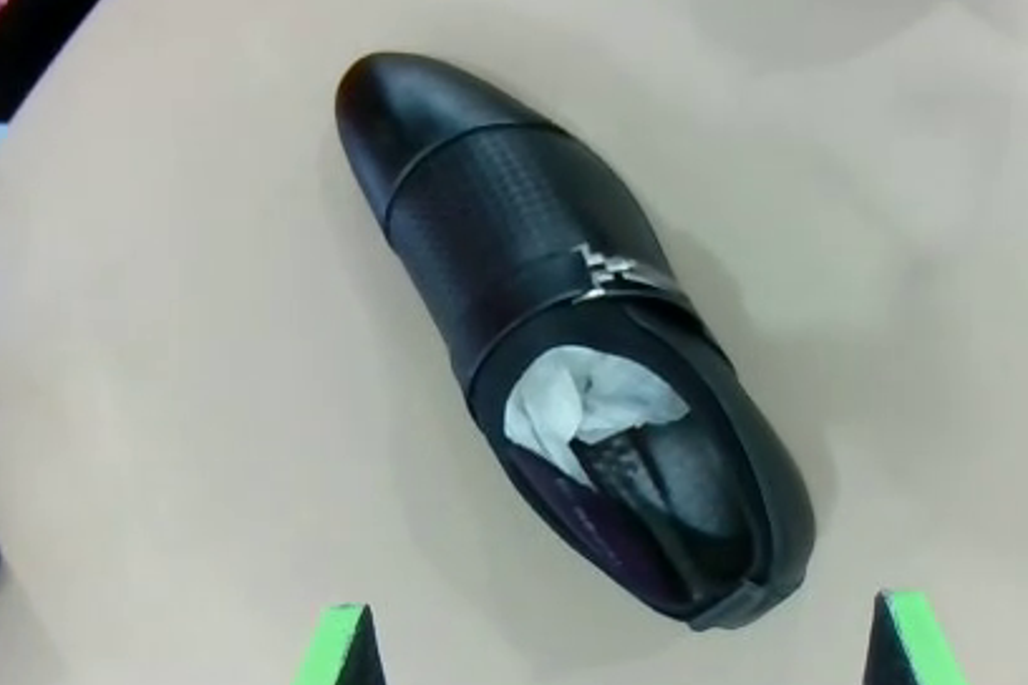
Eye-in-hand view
Let's figure out how wide the shoe at pixel (608,404) is. Answer in inches.
Answer: Around 3 inches across.
